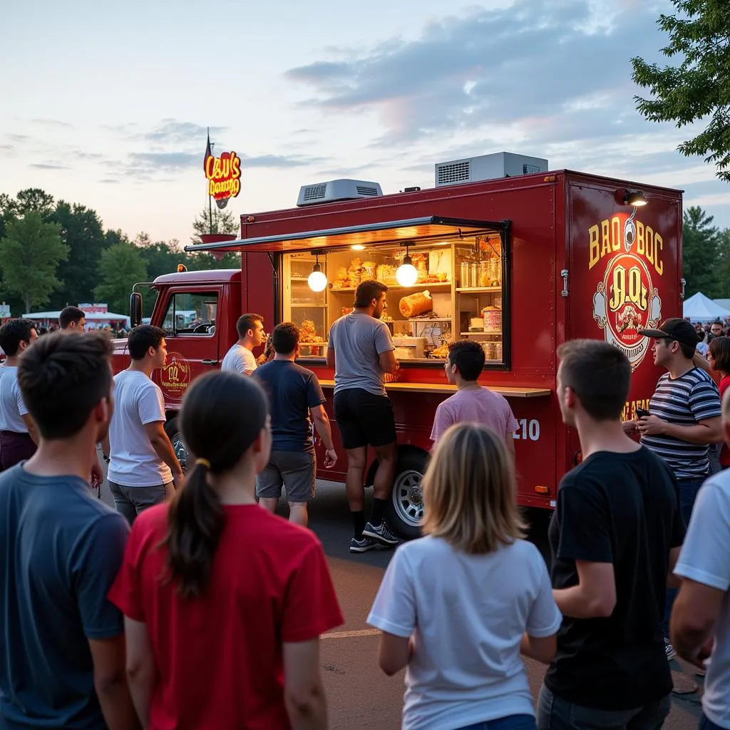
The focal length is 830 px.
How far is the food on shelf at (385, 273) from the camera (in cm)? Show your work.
Edge pixels: (386, 264), (386, 286)
Physical size: about 24.8 cm
Size in pixels = 286 - 264 = 22 px
Depth = focal length * physical size / size in pixels = 830 * 24.8 / 22 = 935.6 cm
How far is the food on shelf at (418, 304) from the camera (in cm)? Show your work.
Edge pixels: (399, 309), (432, 300)
Physical size: about 37.2 cm
Size in pixels = sqrt((432 - 399)^2 + (309 - 300)^2) = 34 px
Depth = focal length * physical size / size in pixels = 830 * 37.2 / 34 = 908.1 cm
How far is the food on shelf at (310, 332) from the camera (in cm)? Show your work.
Edge pixels: (300, 336), (325, 336)
Physical size: about 28.7 cm
Size in pixels = 325 - 300 = 25 px
Depth = focal length * physical size / size in pixels = 830 * 28.7 / 25 = 952.8 cm
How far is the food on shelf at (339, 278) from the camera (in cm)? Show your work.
Edge pixels: (340, 266), (340, 290)
Physical size: about 27.6 cm
Size in pixels = 290 - 266 = 24 px
Depth = focal length * physical size / size in pixels = 830 * 27.6 / 24 = 954.5 cm
